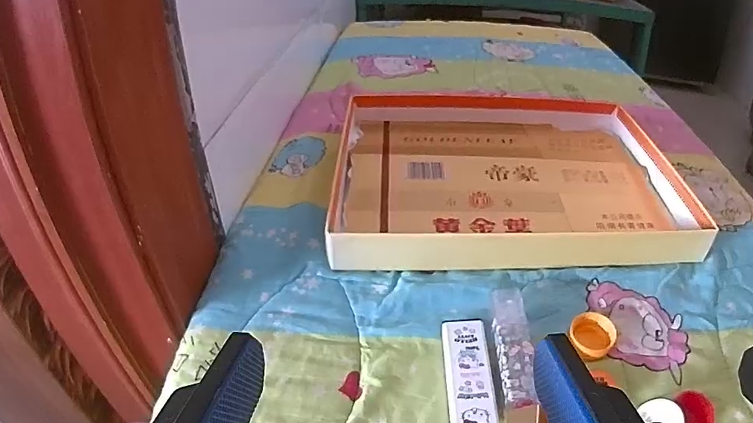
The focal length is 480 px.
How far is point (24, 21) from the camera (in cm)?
16.7
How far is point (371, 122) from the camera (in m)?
0.509
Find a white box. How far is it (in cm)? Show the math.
Position in the image: (471, 382)
Edges: (445, 383), (494, 378)
Size in pixels = √((494 − 445)² + (383 − 378)²) = 49 px
Actual size ≈ 2.7 cm
Distance from the camera = focal length × actual size / size in pixels = 480 × 2.7 / 49 = 26.4 cm
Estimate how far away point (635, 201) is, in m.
0.399
